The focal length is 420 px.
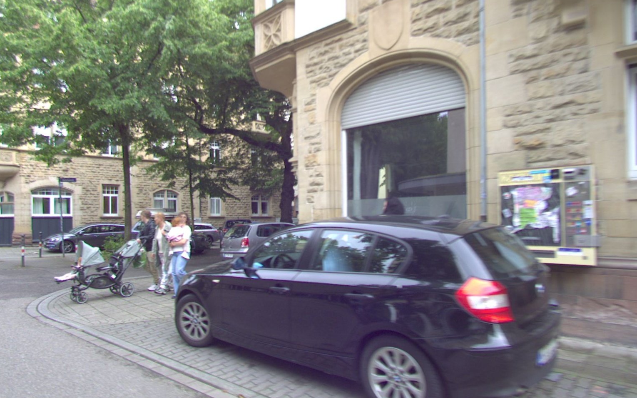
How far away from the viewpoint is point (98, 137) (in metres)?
14.8

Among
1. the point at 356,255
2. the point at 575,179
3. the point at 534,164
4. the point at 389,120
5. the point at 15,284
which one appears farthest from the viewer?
the point at 15,284

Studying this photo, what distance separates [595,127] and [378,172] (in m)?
3.29

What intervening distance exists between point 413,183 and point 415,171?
340 millimetres

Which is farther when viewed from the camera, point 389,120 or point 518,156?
point 389,120

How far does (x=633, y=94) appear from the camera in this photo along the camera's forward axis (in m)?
4.68

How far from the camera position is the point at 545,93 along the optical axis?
498 centimetres

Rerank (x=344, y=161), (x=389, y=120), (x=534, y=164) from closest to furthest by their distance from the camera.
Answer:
(x=534, y=164) → (x=389, y=120) → (x=344, y=161)

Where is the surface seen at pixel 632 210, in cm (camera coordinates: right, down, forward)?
(321, 12, 448)

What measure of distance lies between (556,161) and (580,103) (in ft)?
2.08

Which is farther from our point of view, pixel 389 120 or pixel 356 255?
pixel 389 120

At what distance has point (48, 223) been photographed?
918 inches

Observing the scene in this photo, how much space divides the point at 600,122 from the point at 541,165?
67cm

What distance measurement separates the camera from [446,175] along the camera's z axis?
11.7m

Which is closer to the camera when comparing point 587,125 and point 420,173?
point 587,125

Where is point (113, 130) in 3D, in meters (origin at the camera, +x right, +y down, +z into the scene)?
(-7.39, -2.41, 14.63)

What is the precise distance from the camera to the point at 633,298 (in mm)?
4420

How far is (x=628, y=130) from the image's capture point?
452 cm

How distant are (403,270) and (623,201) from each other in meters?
2.35

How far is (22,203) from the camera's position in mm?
22363

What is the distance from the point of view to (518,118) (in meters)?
5.14

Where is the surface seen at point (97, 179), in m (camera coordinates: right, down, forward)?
(-13.86, -1.18, 25.22)

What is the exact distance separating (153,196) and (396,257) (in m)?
26.2
